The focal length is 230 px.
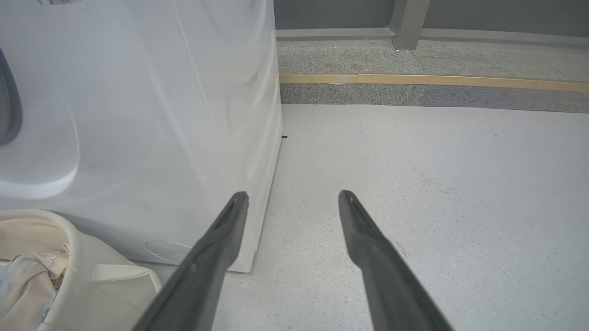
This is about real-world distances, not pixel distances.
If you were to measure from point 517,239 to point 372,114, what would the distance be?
1.698ft

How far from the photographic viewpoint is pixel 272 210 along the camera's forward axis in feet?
1.730

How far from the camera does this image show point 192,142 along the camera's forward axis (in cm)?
19.8

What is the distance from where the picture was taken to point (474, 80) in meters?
0.745

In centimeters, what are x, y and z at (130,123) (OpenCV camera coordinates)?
(-12.6, -3.1, 17.4)

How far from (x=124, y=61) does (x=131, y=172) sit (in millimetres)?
120

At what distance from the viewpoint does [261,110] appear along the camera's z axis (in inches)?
17.04

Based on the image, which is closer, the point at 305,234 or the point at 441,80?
the point at 305,234

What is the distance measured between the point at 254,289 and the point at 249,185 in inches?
7.80

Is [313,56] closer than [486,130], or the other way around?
[486,130]

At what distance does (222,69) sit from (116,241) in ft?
1.043

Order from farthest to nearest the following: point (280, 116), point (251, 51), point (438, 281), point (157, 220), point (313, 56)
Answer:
point (313, 56) > point (280, 116) > point (438, 281) > point (251, 51) > point (157, 220)

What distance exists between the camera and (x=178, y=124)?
0.585 feet

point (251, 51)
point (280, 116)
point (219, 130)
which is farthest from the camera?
point (280, 116)

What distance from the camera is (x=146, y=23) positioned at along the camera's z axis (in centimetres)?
13.7

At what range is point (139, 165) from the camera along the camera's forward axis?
0.209 meters

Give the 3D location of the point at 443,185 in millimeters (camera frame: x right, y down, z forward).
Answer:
(380, 54, 567)

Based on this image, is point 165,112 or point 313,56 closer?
point 165,112

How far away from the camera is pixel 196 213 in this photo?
0.855ft

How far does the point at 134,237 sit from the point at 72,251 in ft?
0.269

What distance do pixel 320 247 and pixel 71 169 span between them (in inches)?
16.15

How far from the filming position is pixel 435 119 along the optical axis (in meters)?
0.766

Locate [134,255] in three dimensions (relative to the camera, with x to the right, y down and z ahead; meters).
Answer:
(-0.276, 0.159, 0.388)
